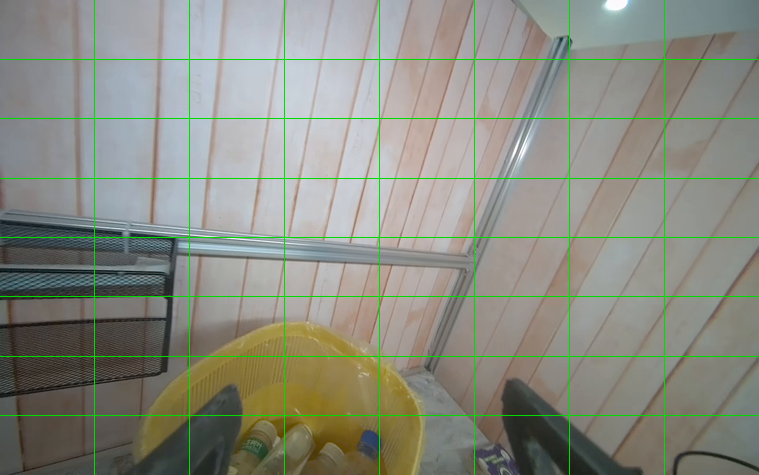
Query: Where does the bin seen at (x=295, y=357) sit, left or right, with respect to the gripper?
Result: left
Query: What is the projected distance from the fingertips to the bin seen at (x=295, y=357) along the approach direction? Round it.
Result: 24 centimetres
